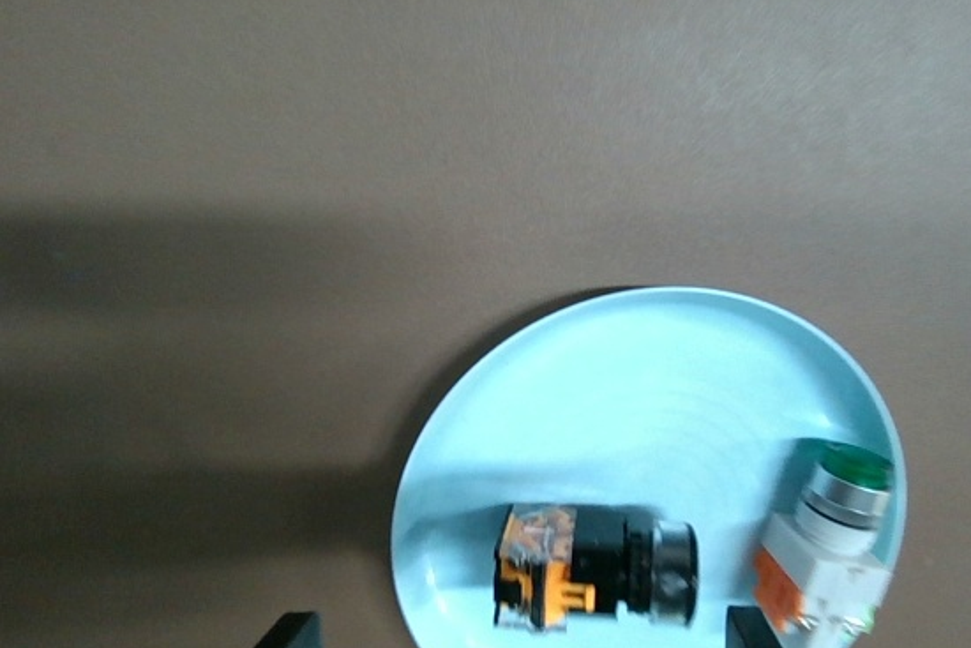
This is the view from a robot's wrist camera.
1. Because of the plate near (671, 392), which side of the frame is the safe lane, left or right? Answer in JSON.
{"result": "left"}
2. With the camera's leftward direction counted as positive, is the sideways correction the gripper needs to line up with the switch near (832, 544) negative or positive? Answer in JSON.
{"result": "negative"}
